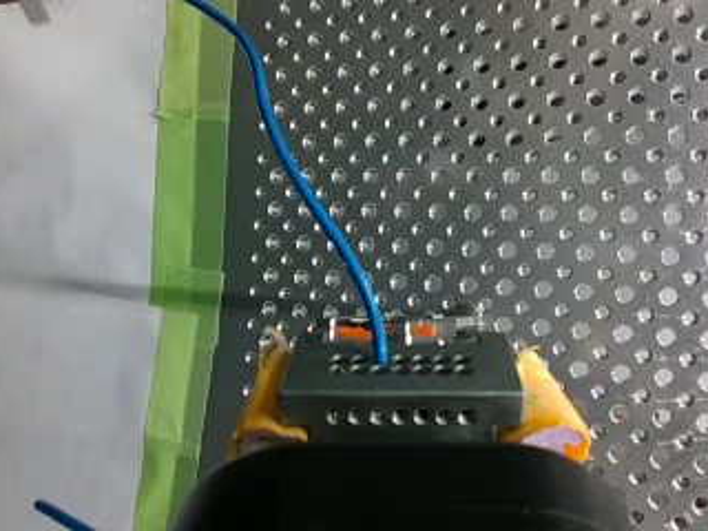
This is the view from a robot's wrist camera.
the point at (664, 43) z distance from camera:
33.1 centimeters
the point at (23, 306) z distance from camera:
47.4 centimeters
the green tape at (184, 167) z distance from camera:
42.7 centimeters
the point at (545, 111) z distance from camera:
35.0 centimeters
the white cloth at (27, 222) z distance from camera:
47.5 centimeters
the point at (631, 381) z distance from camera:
32.7 centimeters
